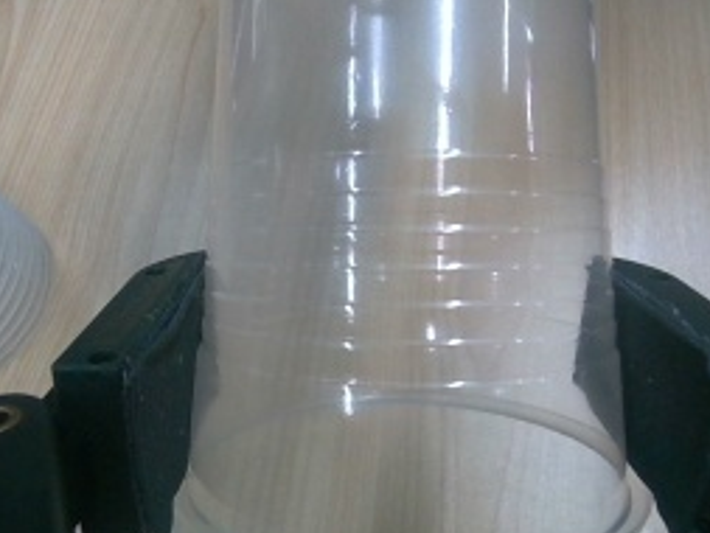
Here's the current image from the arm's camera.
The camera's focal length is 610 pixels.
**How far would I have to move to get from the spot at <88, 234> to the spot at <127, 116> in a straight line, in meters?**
0.053 meters

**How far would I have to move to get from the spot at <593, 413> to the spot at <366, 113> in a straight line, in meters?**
0.044 meters

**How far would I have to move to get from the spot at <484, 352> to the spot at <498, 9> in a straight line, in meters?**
0.038 meters

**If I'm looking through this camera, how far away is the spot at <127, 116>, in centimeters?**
24.0 centimeters

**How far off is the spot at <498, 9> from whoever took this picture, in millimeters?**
68 millimeters

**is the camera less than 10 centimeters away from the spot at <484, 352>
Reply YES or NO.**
YES

